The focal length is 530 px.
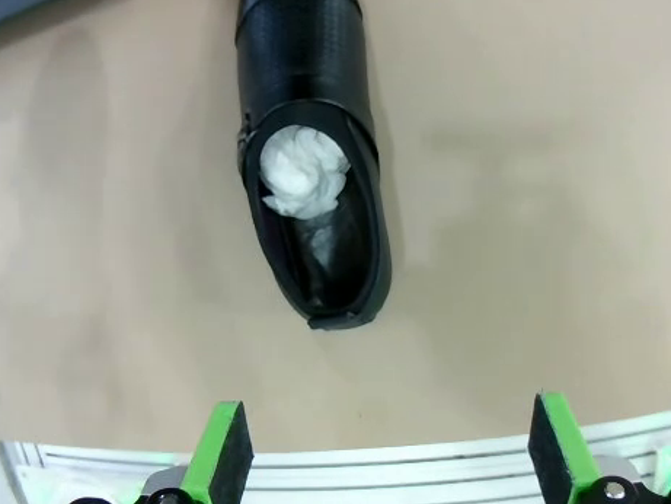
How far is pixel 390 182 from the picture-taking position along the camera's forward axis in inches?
13.99

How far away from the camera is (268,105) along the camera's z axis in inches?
10.96

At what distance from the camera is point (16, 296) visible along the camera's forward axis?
0.420 metres

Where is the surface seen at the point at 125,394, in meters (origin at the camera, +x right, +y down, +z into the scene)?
(-0.180, 0.119, 0.416)

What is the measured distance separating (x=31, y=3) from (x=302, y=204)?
25.7 cm

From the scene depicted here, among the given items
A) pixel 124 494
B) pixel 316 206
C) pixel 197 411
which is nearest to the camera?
pixel 316 206

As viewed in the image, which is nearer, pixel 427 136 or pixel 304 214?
pixel 304 214

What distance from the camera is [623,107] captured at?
321mm

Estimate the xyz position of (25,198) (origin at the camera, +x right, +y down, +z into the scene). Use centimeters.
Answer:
(-27.0, -4.6, 40.3)

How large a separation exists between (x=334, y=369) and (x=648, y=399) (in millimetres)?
247

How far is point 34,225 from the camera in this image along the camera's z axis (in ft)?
1.330

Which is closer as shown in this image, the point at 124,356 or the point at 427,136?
the point at 427,136

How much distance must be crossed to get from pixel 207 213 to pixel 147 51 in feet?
0.440

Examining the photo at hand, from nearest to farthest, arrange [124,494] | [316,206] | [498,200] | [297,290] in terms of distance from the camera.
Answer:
[297,290]
[316,206]
[498,200]
[124,494]

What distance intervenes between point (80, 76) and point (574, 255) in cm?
40.2

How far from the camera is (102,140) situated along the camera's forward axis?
0.384 m

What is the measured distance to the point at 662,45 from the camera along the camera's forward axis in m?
0.308

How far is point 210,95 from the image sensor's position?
1.198ft

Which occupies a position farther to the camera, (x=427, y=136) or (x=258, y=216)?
(x=427, y=136)

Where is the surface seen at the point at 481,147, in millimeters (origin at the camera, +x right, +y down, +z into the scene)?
(97, -71, 342)

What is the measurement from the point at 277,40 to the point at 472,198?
0.165m

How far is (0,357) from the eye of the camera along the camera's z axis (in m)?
0.435

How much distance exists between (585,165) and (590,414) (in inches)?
7.42
